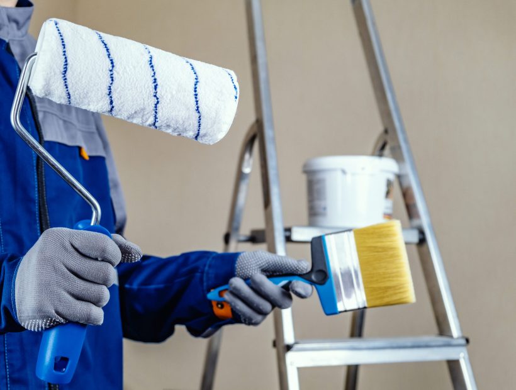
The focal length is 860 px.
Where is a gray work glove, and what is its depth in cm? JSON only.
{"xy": [68, 277], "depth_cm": 99.9}
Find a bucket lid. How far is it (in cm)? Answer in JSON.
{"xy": [352, 164], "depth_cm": 156.8}
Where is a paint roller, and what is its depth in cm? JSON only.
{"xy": [126, 99], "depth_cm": 101.2}
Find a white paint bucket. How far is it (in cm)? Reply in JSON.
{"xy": [349, 190], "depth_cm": 156.4}
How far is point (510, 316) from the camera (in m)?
1.945
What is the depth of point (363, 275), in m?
1.294
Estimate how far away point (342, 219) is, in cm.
155.4
